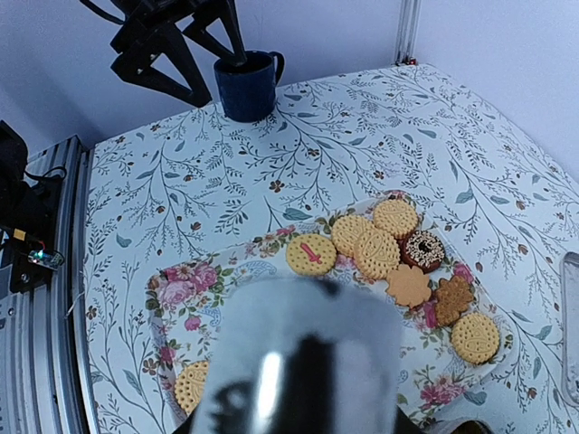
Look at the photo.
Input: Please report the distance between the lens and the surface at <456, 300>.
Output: 24.5 centimeters
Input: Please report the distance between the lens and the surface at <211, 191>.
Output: 36.1 centimeters
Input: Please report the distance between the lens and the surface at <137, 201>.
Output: 35.6 centimeters
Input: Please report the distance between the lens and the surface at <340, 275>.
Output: 28.2 centimeters
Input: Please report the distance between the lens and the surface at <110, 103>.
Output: 46.7 centimeters
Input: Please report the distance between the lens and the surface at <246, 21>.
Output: 46.5 centimeters
